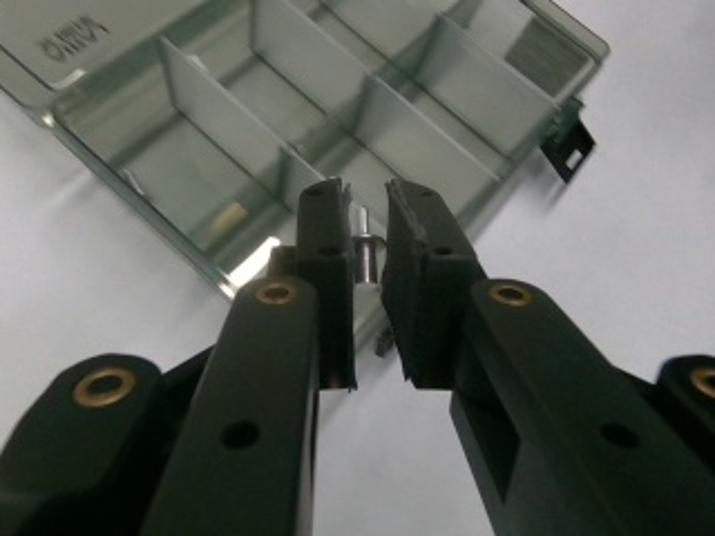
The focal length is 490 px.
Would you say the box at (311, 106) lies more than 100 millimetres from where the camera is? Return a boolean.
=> true
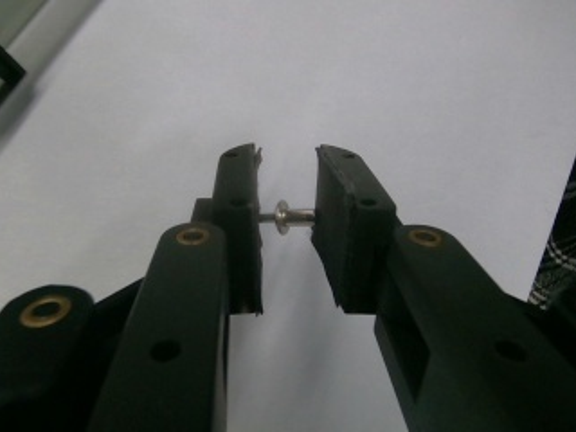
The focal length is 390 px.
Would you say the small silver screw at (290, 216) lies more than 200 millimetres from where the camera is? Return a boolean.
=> false
